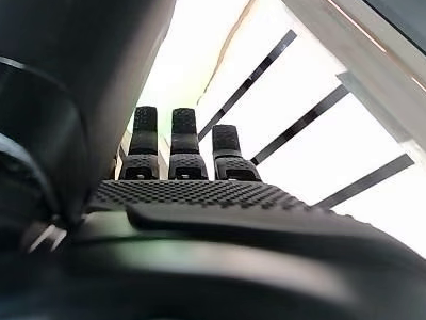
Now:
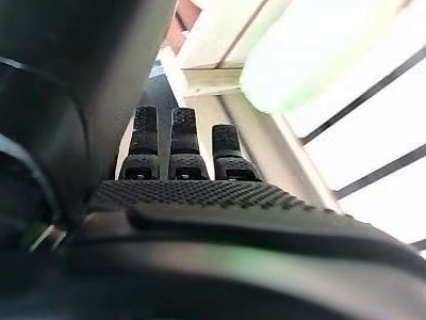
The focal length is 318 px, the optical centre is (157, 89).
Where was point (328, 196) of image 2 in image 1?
hidden
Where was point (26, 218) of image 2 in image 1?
on the gripper
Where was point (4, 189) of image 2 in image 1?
on the gripper
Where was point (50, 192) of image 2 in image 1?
on the gripper
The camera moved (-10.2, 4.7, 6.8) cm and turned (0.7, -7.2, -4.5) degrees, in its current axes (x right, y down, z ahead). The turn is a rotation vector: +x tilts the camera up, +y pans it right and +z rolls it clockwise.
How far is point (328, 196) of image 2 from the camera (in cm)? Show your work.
In image 1: hidden, so can't triangulate
Depth by eye ≈ 40.3 cm
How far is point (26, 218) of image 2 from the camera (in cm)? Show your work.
In image 1: it moves with the camera, so can't triangulate
Depth by eye ≈ 5.4 cm
